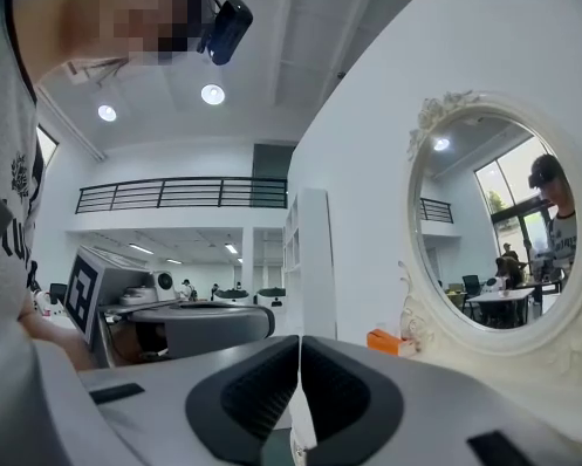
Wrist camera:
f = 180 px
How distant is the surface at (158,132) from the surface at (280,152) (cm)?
325.1 cm
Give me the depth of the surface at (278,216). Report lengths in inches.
145.3 in
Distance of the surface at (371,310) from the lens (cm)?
72.3 cm
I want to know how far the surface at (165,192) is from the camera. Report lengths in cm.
361.9 cm
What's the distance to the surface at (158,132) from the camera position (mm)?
3705 mm
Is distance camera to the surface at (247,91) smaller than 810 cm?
yes
